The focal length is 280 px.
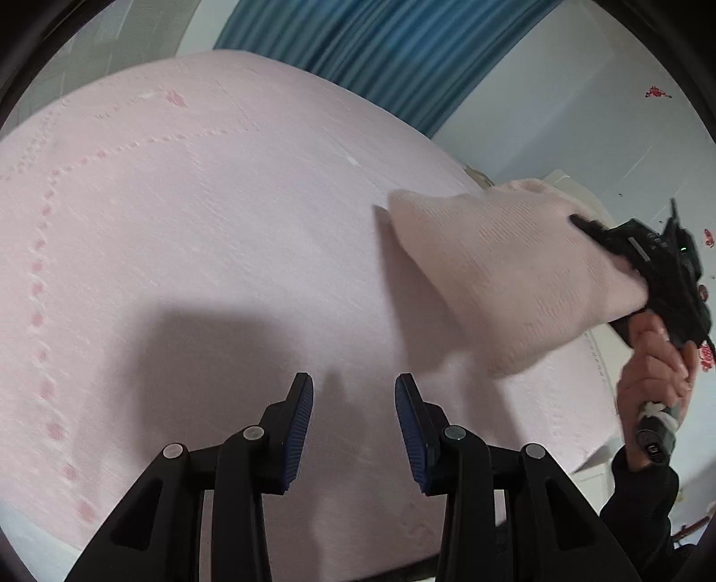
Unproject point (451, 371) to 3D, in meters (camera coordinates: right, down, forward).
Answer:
(0.109, 0.066, 0.295)

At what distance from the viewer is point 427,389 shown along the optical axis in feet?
0.84

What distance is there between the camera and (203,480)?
63mm

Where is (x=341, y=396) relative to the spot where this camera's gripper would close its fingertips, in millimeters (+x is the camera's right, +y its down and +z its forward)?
(-9, 29, 72)

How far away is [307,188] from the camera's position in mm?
340

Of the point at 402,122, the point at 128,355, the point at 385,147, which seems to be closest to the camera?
the point at 128,355

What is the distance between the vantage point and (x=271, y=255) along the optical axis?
24.2cm

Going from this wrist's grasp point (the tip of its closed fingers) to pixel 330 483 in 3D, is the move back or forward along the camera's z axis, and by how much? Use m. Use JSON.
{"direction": "forward", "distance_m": 0.030}

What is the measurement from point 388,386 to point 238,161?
1.043 feet

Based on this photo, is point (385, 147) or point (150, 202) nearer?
point (150, 202)

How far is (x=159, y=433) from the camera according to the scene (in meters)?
0.12

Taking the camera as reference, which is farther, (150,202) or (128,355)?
(150,202)

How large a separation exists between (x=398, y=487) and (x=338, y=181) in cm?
40.5

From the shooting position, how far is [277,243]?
25.5 cm

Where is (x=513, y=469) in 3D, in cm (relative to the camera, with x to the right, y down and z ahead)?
(4.8, 4.7, 6.3)

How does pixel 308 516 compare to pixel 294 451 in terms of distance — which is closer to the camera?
pixel 294 451

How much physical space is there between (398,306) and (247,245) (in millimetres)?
167

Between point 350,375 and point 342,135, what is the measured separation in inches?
22.37

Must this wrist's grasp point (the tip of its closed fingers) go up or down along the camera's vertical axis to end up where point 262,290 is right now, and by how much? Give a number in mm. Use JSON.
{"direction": "up", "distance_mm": 53}

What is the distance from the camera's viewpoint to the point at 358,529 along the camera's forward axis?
0.15 metres

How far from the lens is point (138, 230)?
175mm

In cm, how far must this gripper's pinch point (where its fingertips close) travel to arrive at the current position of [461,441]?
6.7

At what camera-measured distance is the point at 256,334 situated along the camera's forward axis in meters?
0.19

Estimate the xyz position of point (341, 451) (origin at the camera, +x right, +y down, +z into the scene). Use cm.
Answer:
(-0.9, 9.8, 17.8)

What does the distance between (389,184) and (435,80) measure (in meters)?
1.81

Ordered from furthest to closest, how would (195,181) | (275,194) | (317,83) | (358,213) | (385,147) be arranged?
(317,83) → (385,147) → (358,213) → (275,194) → (195,181)

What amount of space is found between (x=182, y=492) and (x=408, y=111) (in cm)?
228.8
